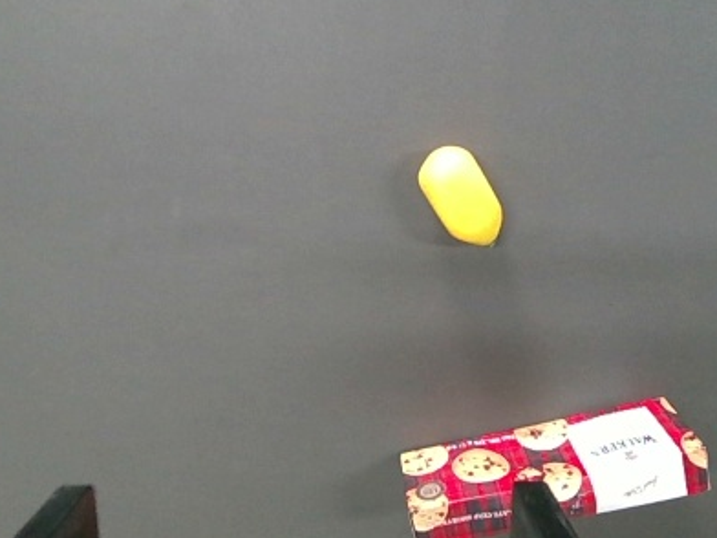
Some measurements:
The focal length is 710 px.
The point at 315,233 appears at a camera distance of 58.8cm.
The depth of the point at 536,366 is 61.9cm.
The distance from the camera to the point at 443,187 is 54.0cm.
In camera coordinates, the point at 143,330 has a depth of 60.4cm.
